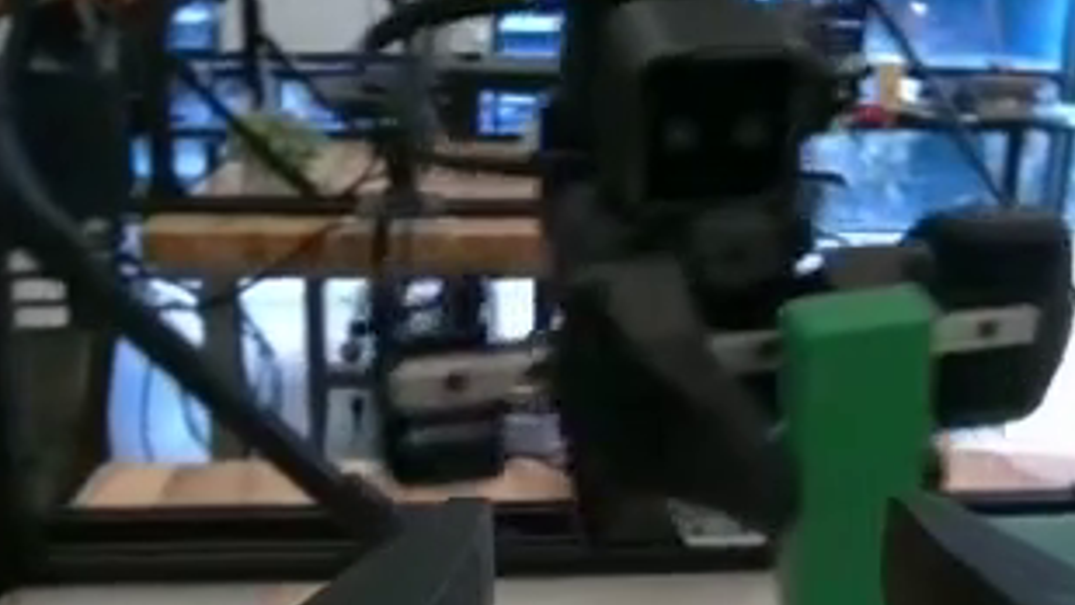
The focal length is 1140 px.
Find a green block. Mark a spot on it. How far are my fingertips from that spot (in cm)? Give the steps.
Where the fingertips would meet: pixel (716, 555), depth ≈ 10.9 cm
Green block: pixel (854, 457), depth ≈ 21.3 cm
Ahead = object depth - fingertip depth = 21.3 - 10.9 = 10.4 cm
Right of the fingertips ≈ 3.6 cm
Down from the fingertips ≈ -0.1 cm
Total distance = sqrt(ahead^2 + right^2 + down^2) = sqrt(10.4^2 + 3.6^2 + (-0.1)^2) = 11.0 cm
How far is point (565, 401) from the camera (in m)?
0.267
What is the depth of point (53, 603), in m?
0.621
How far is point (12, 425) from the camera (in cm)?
60.7
